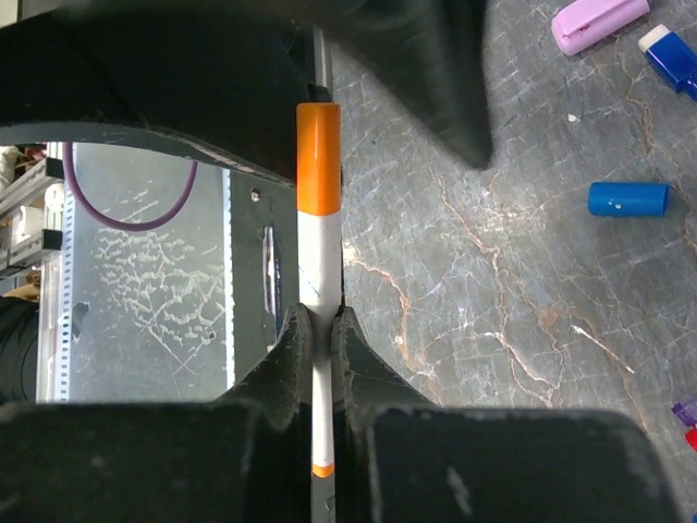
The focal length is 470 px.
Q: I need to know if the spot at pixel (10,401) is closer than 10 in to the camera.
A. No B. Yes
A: A
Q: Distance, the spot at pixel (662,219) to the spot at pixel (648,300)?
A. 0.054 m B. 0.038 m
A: B
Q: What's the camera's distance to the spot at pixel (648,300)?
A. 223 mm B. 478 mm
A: A
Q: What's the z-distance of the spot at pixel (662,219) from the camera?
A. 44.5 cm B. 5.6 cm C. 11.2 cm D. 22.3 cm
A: D
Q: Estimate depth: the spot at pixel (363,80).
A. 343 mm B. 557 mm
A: A
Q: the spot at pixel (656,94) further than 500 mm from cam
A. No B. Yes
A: A
